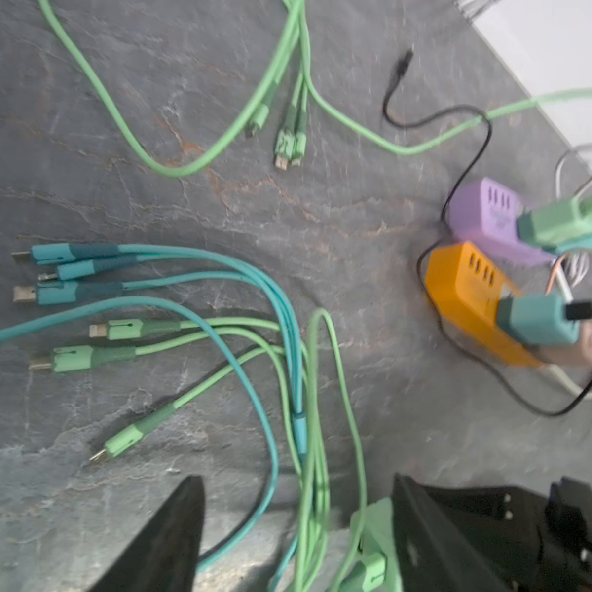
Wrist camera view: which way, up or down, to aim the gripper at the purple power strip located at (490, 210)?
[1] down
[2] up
[2]
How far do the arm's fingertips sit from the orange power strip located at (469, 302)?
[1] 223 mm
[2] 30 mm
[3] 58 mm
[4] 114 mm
[1]
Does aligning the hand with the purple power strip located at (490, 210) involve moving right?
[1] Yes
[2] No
[1]
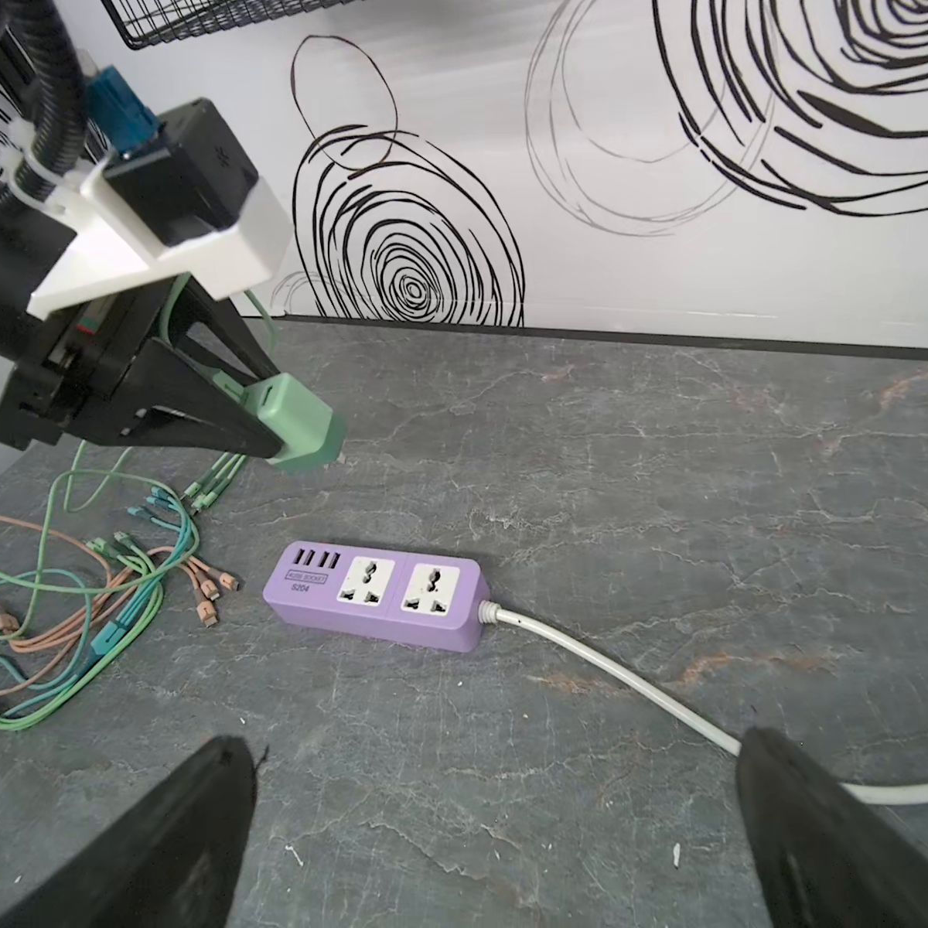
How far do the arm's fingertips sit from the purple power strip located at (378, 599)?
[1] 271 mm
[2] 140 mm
[1]
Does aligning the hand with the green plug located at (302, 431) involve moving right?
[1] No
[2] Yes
[1]
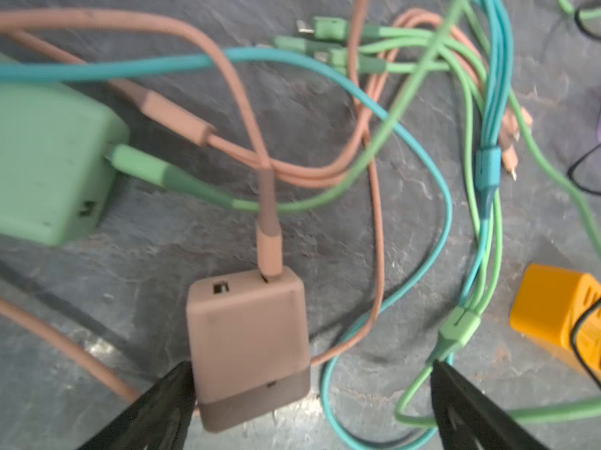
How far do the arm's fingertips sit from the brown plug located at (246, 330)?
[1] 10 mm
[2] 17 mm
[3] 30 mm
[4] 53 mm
[3]
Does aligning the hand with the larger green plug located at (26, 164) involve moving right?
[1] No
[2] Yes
[1]
